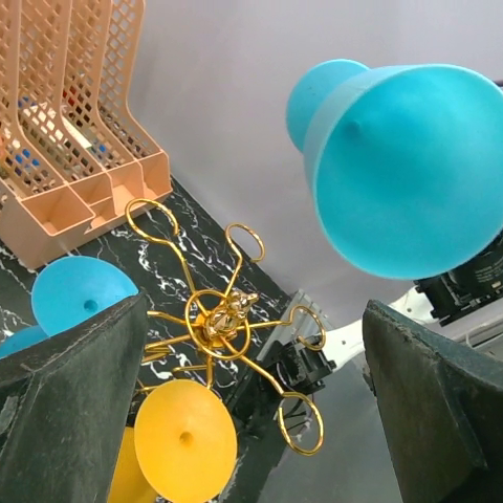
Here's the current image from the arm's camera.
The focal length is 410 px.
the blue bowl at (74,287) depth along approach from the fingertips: 74 mm
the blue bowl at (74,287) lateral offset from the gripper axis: left by 119 mm
